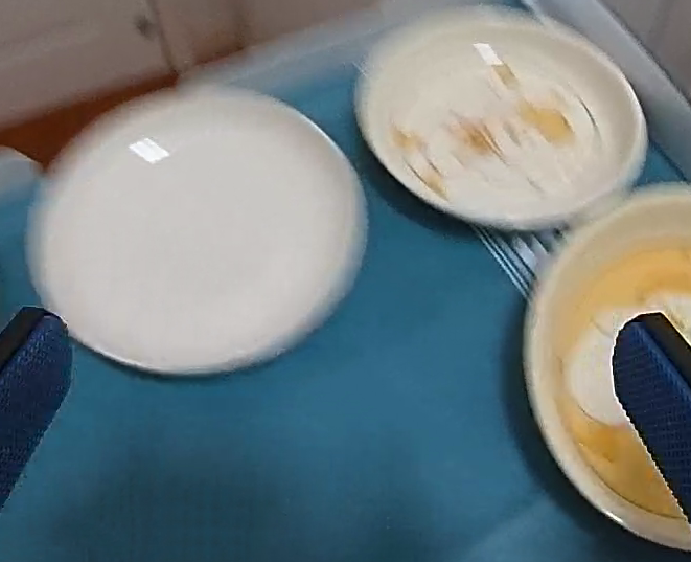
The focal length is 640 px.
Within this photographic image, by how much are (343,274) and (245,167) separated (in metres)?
0.090

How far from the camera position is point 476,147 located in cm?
40.0

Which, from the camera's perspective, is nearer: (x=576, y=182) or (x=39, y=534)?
(x=39, y=534)

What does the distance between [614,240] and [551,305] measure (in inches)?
2.43

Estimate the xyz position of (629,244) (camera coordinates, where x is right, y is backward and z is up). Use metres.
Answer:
(0.166, -0.351, 0.017)

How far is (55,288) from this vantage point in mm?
329

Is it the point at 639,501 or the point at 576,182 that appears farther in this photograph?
the point at 576,182

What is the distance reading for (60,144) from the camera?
1.329 metres

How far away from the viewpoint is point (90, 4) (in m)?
1.139

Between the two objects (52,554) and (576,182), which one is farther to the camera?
(576,182)

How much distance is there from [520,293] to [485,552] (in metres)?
0.152

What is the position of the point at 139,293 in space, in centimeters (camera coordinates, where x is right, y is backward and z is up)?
(-11.5, -34.9, -0.9)

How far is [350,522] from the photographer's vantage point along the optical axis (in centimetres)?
30.5

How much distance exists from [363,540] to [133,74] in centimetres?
127.6

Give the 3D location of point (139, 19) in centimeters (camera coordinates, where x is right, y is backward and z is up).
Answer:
(-43.5, -121.6, 53.5)

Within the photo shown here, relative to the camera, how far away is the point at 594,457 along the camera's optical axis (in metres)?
0.302

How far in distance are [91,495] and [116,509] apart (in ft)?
0.052

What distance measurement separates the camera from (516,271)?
1.237ft

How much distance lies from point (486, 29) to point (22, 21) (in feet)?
3.522

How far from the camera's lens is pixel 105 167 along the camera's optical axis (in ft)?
1.195

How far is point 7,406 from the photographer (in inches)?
3.45
